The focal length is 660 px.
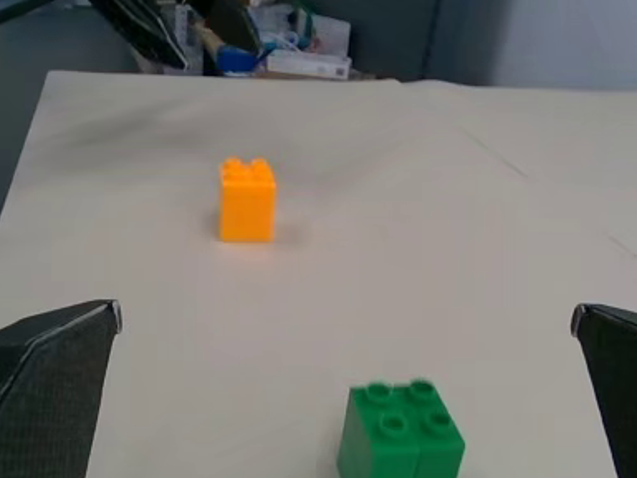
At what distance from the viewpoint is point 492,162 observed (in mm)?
571

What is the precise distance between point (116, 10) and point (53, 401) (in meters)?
0.366

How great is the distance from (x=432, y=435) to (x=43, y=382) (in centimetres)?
15.2

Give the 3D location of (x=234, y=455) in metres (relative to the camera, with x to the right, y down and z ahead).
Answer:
(-0.031, 0.079, 0.233)

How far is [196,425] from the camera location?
0.800ft

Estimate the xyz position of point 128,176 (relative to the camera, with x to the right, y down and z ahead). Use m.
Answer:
(-0.131, -0.043, 0.451)

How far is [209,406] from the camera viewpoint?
0.836ft

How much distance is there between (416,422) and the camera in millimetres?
206

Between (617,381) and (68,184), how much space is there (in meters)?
0.403

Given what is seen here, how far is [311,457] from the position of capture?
23.6 cm

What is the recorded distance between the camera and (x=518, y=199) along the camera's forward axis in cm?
49.8

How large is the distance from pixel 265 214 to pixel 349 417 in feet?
0.599

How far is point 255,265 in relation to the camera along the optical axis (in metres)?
0.365

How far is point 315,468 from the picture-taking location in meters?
0.231

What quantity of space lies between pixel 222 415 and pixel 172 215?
186mm

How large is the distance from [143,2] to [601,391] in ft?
1.236

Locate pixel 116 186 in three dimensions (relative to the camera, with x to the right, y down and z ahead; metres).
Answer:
(-0.134, -0.035, 0.435)

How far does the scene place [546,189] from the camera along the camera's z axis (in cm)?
52.5
